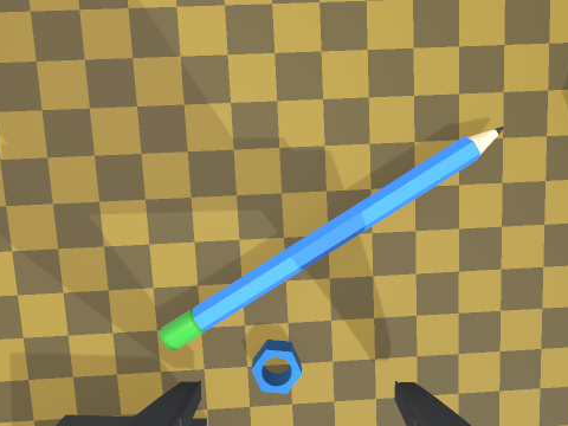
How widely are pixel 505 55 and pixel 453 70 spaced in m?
0.020

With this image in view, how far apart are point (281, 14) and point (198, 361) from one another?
0.429ft

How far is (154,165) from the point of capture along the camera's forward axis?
13.1 centimetres

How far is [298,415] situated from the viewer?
0.141m

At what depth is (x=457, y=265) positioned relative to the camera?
0.440ft

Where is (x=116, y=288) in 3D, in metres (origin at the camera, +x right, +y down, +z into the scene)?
(-0.062, 0.028, 0.136)

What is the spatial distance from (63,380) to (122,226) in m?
0.064

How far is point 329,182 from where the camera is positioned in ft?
0.430

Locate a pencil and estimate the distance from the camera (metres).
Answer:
(326, 239), 0.124 metres

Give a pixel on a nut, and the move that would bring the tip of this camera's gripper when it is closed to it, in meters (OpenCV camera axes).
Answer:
(275,379), offset (-0.008, -0.001, 0.006)

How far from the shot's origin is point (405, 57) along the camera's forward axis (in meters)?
0.126

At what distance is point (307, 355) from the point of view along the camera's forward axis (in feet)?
0.453

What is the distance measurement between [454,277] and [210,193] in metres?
0.098

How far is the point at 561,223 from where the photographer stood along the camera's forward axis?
0.434 feet

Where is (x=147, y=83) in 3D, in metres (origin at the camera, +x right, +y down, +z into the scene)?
(-0.048, -0.046, 0.128)

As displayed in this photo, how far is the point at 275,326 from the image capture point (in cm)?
13.7
